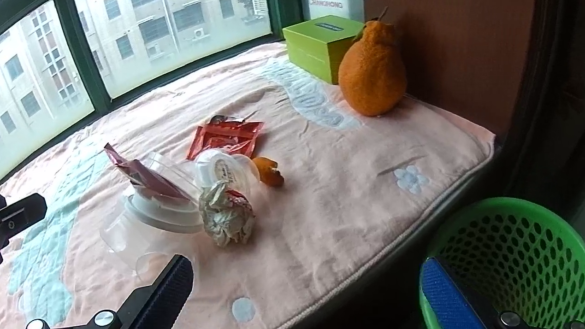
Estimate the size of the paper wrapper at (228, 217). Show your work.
Actual span ≈ 6.1 cm
Edges: (219, 181), (234, 241)
Span in pixels = √((234 − 219)² + (241 − 181)²) = 62 px
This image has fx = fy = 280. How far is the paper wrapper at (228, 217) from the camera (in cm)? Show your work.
Depth = focal length × actual span ÷ span in pixels = 280 × 6.1 ÷ 62 = 27.5 cm
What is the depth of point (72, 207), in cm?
36.7
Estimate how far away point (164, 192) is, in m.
0.268
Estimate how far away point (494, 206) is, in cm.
32.3
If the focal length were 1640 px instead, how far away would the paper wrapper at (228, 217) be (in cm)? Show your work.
Depth = focal length × actual span ÷ span in pixels = 1640 × 6.1 ÷ 62 = 161.4 cm
